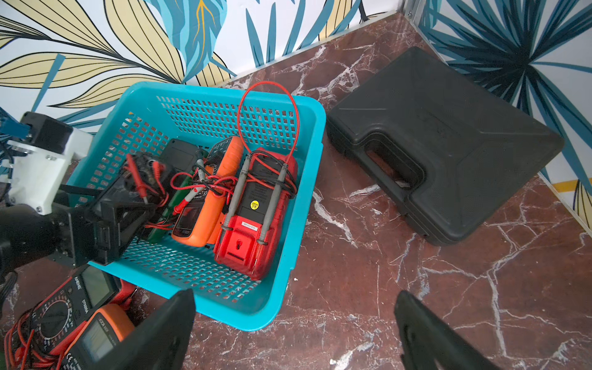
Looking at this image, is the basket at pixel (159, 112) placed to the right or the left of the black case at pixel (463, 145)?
Left

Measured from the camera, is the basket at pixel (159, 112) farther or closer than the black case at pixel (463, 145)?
Farther

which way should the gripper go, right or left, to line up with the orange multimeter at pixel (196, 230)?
Left

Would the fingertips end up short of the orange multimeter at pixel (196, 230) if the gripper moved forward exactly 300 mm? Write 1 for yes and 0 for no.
0

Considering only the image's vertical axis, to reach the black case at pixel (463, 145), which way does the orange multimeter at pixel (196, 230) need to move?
Up

